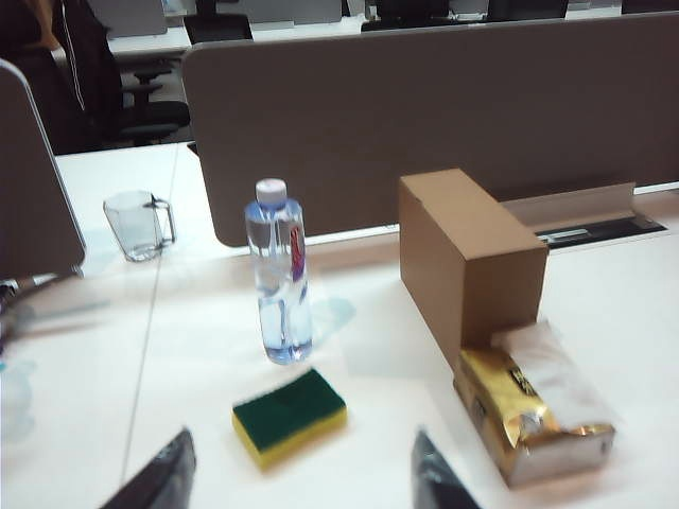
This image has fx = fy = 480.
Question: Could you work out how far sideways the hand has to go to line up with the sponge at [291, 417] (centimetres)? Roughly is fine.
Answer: 5 to the left

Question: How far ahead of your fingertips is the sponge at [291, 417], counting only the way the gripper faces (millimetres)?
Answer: 293

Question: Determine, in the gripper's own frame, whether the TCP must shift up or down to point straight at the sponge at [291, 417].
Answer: down

